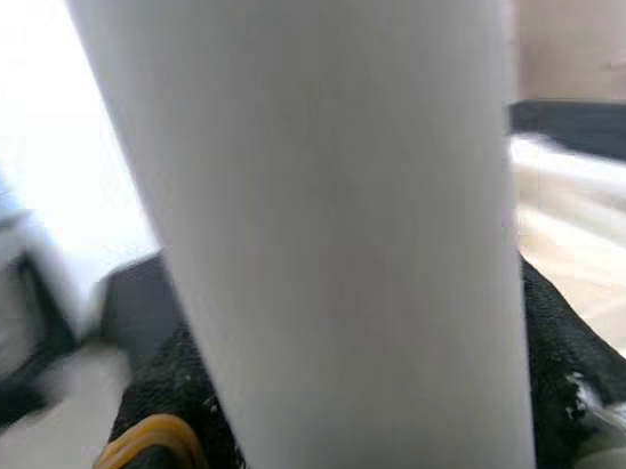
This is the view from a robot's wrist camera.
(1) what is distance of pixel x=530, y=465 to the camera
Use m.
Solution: 0.062
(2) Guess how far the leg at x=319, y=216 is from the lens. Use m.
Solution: 0.053
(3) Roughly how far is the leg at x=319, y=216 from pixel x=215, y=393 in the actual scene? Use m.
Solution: 0.029
